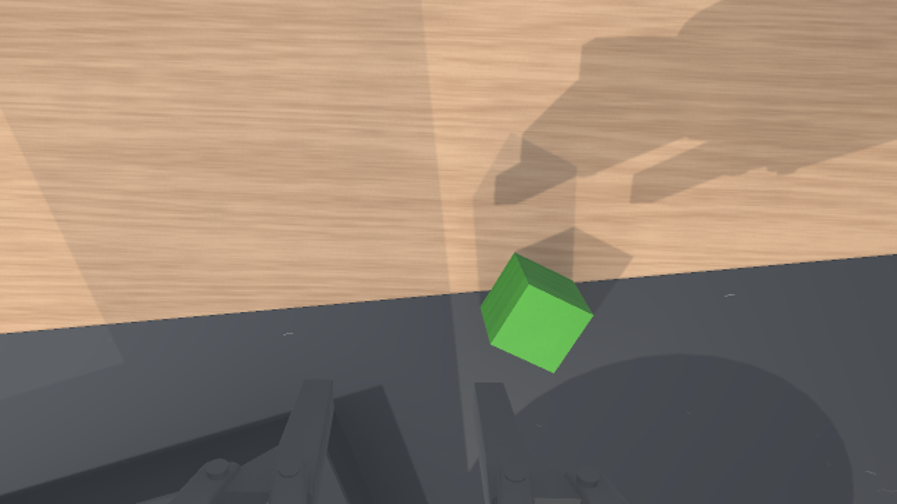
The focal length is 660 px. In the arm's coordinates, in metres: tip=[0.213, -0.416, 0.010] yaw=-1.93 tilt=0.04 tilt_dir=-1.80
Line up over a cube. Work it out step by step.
Cube: at (534, 312)
Spot straight below the gripper: (397, 267)
Gap right in the picture ≈ 0.046 m
Gap up in the picture ≈ -0.004 m
Picture right, in the arm's axes = (cos(yaw), sin(yaw)) = (cos(-1.93), sin(-1.93)) = (-0.352, -0.936)
Picture up, in the arm's axes = (-sin(yaw), cos(yaw)) = (0.936, -0.352)
Move = gap right × picture right + gap up × picture up = 0.046 × (-0.352, -0.936) + (-0.004) × (0.936, -0.352) = (-0.020, -0.042) m
Target = tip + move = (0.213, -0.416) + (-0.020, -0.042) = (0.193, -0.458) m
Distance to move = √((-0.020)² + (-0.042)²) = 0.047 m
Lined up already (within 0.02 m)? 0.047 ≥ 0.02, so no
